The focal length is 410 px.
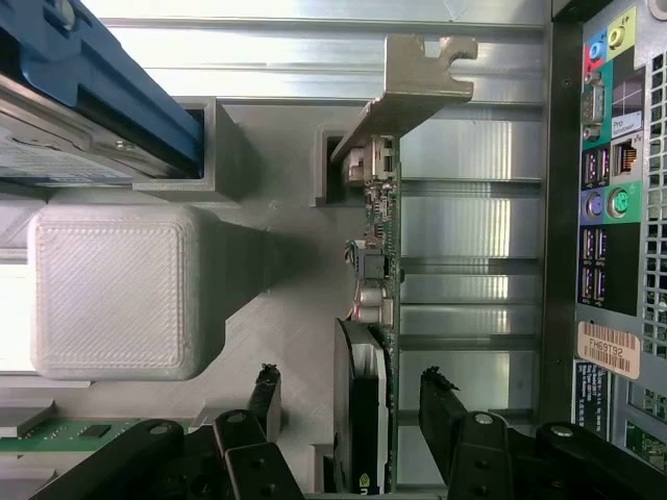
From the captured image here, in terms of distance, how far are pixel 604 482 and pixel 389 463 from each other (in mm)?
66

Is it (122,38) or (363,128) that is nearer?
(363,128)

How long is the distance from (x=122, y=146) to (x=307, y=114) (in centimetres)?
10.6

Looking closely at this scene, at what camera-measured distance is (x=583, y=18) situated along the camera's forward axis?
186 mm

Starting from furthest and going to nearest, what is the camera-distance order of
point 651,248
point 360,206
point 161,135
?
point 360,206
point 651,248
point 161,135

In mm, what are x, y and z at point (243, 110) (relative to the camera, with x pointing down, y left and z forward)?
(-72, 44, 204)

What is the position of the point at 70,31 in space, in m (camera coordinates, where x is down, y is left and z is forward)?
(-0.045, 0.053, 0.081)

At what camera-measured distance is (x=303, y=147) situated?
204 mm

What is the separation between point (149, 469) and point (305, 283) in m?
0.129

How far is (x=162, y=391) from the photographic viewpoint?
20.5 cm

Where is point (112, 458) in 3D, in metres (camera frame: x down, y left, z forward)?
(0.040, 0.043, 0.079)

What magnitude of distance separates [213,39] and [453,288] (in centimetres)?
17.7

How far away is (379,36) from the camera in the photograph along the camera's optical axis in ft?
0.681

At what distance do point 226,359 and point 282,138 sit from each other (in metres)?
0.115

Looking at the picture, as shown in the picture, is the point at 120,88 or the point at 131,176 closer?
the point at 120,88

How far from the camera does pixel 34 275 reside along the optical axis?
0.208ft

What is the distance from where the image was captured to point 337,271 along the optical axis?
20.6cm

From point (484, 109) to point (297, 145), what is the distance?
97 mm

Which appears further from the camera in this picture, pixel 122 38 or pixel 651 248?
pixel 122 38

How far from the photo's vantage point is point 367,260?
0.136m

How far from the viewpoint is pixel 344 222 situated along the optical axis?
20.6cm

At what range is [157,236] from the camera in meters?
0.063

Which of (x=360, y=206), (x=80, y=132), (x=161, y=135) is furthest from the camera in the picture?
(x=360, y=206)
